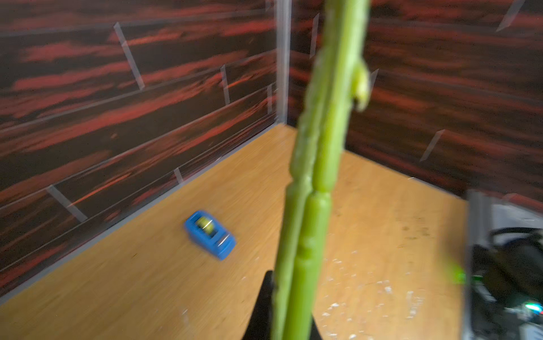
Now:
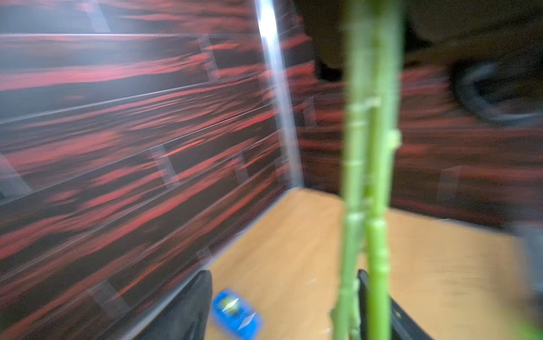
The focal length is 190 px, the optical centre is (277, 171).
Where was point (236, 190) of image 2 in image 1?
[217, 112]
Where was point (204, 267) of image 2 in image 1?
[176, 187]
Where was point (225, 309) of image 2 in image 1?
[199, 228]
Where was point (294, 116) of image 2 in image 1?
[292, 36]
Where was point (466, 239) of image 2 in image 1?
[428, 197]
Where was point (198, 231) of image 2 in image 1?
[171, 149]
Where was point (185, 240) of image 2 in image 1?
[156, 156]
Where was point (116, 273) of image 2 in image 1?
[71, 178]
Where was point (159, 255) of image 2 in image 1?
[125, 167]
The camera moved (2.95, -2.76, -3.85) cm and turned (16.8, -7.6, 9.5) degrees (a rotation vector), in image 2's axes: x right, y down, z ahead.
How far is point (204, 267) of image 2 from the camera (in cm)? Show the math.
Match in image 1: (176, 187)
Lens distortion: small, but non-square pixels can throw off triangulation
Depth ≈ 60.4 cm
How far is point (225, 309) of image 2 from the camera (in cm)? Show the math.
Match in image 1: (199, 228)
Lens distortion: small, but non-square pixels can throw off triangulation
Depth ≈ 42.1 cm
